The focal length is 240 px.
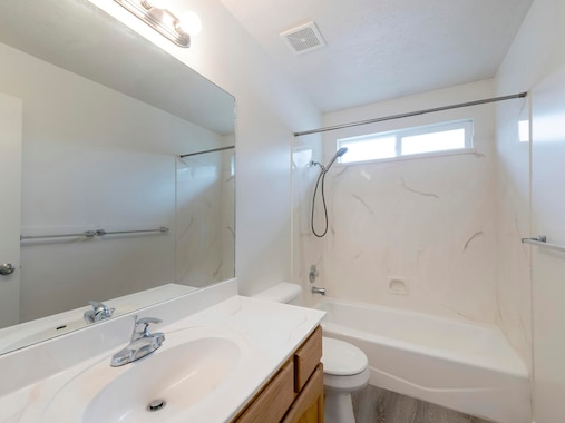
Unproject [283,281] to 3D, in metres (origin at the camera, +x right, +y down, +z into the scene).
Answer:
(0.01, 0.55, 1.90)

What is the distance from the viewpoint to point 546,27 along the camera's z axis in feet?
3.73

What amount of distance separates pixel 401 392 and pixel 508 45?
95.1 inches

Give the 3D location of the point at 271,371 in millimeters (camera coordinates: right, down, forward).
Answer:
(-30, 449, 670)

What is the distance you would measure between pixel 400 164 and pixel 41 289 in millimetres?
2425

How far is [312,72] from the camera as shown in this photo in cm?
193

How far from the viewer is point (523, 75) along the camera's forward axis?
1410mm

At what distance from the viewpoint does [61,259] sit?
0.77 meters

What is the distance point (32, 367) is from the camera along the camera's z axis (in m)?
0.64

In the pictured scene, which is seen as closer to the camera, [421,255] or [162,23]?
[162,23]

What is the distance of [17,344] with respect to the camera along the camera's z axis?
645 millimetres

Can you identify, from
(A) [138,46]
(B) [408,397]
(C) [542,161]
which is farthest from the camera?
(B) [408,397]

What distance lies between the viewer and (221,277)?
4.34 feet

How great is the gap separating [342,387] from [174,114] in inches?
63.6

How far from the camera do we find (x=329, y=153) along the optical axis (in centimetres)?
256

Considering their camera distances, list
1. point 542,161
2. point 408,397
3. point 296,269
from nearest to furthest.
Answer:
point 542,161
point 408,397
point 296,269

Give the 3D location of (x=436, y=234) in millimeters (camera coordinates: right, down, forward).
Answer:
(1349, 204, 2077)

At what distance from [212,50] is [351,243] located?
6.38 ft

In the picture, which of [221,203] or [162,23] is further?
[221,203]

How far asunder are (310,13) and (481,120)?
1.62 metres

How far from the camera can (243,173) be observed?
1.48 m

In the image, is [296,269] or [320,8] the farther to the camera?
[296,269]

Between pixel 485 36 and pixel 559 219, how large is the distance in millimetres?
1233
